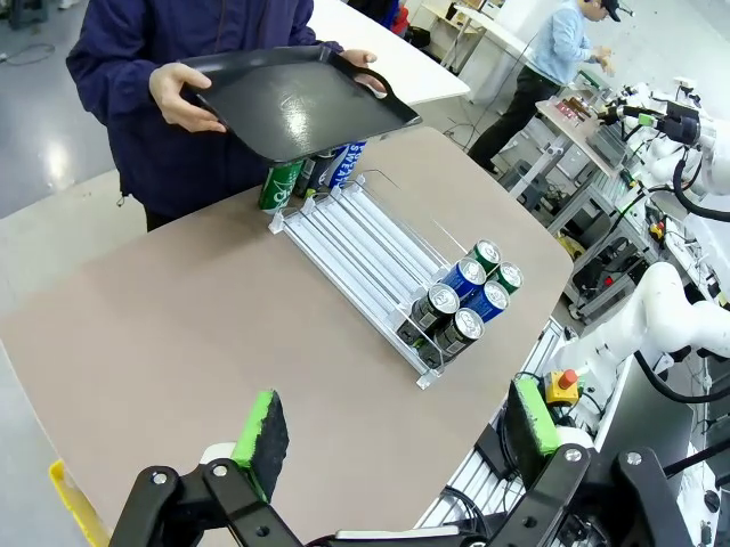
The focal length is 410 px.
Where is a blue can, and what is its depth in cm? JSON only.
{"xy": [468, 276], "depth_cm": 61.6}
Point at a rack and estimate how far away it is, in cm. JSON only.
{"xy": [383, 267], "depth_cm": 74.9}
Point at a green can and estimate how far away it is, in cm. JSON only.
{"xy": [508, 274], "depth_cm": 66.4}
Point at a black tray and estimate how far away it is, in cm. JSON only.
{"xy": [292, 101], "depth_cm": 59.6}
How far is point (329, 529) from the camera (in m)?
0.462
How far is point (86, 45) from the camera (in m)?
0.450
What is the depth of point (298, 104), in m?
0.601
